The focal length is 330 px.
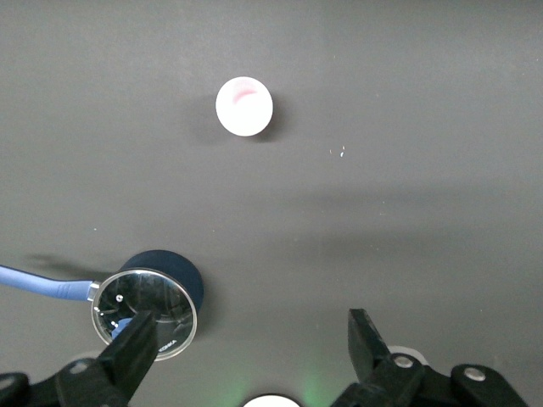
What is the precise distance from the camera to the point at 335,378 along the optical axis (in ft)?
2.181

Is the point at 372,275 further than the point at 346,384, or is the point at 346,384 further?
the point at 346,384

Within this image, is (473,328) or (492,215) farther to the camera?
(473,328)

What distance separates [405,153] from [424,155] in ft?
0.102

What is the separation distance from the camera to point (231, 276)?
0.600 metres

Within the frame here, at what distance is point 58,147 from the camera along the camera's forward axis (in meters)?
0.536

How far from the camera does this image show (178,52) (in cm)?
49.4

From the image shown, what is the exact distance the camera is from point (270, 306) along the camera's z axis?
617 mm

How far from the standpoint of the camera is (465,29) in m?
0.481

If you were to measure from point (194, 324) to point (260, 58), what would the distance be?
0.433 meters

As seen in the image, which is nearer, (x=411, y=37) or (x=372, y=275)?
(x=411, y=37)

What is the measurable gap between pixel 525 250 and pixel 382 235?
0.261 m

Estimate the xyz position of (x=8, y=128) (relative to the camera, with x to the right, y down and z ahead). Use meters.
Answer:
(-0.430, -0.128, 0.529)

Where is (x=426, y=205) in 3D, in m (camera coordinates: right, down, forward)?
(0.260, -0.003, 0.559)

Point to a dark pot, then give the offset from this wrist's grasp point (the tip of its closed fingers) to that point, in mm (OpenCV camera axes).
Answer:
(174, 264), offset (-158, 35, 390)

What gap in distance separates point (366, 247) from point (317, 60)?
1.050ft

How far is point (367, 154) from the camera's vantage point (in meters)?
0.536

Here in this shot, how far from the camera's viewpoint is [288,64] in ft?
1.635
